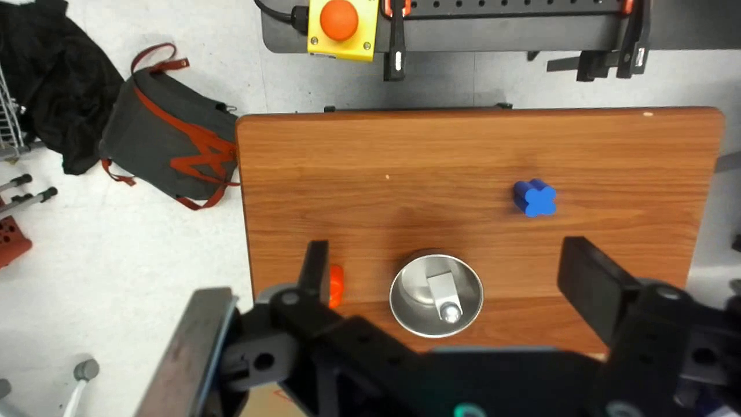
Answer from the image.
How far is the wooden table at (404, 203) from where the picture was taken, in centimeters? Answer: 55.8
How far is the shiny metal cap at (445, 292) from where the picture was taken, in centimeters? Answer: 55.3
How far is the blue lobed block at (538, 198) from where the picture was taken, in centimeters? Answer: 50.8
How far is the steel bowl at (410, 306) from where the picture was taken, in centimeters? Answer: 59.6
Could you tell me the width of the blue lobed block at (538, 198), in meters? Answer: 0.051
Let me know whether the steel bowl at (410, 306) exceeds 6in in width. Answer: No
